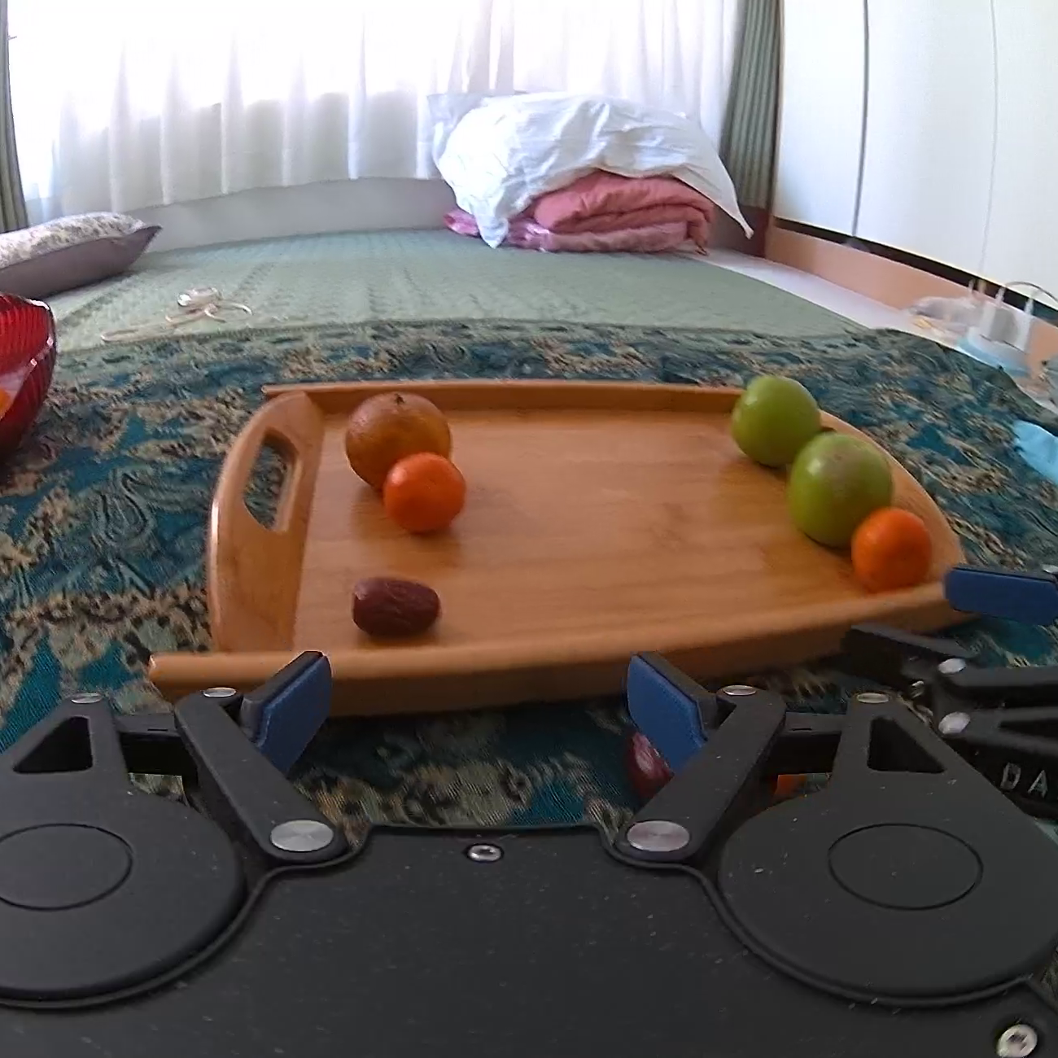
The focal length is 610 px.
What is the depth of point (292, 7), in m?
1.115
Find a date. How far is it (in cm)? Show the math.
Location: (395, 607)
Endpoints: (351, 608), (440, 608)
Size in pixels = 440 - 351 = 89 px
Physical size: about 3.1 cm
Depth = focal length * physical size / size in pixels = 610 * 3.1 / 89 = 21.2 cm
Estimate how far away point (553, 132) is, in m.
1.201
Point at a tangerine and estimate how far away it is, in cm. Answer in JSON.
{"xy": [424, 493], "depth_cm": 25.9}
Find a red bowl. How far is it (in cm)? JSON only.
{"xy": [28, 343], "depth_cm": 39.0}
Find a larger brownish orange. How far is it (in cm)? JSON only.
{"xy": [398, 438], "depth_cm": 27.8}
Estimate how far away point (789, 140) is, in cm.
132.7
